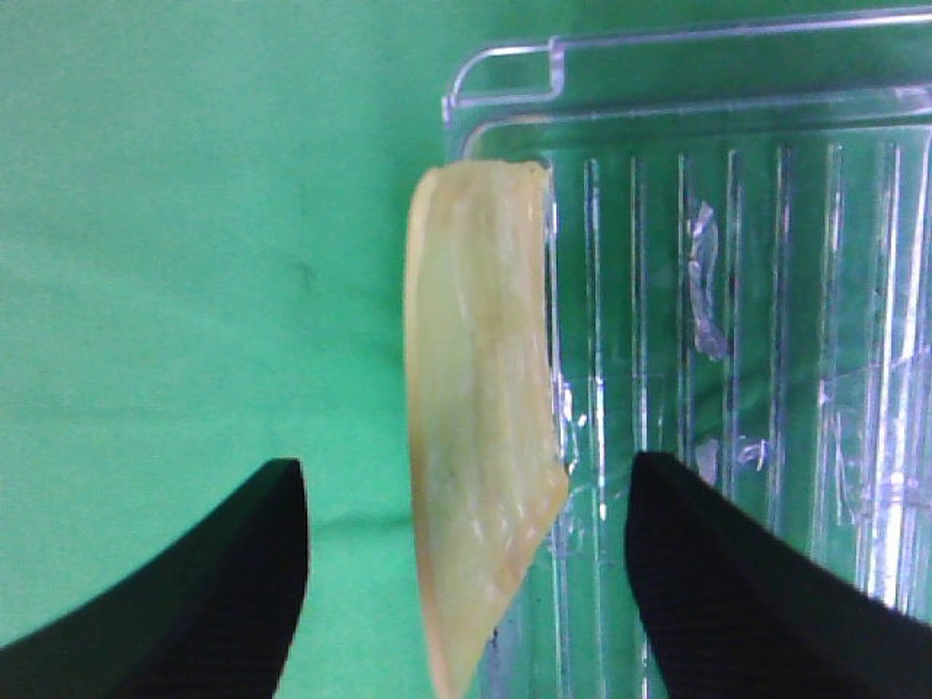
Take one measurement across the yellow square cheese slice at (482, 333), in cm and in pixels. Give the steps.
Physical span ~ 8.8 cm
Edge pixels: (474, 160), (496, 626)
Apparent span = sqrt((496 - 474)**2 + (626 - 160)**2) = 467 px
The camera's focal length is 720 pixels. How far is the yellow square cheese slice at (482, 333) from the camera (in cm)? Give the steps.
Distance = focal length * physical span / apparent span = 720 * 8.8 / 467 = 13.6 cm
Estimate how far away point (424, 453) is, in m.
0.115
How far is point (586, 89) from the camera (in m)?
0.170
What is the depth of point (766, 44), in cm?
16.3
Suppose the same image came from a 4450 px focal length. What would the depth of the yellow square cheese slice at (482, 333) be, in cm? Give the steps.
Distance = focal length * physical span / apparent span = 4450 * 8.8 / 467 = 83.9 cm
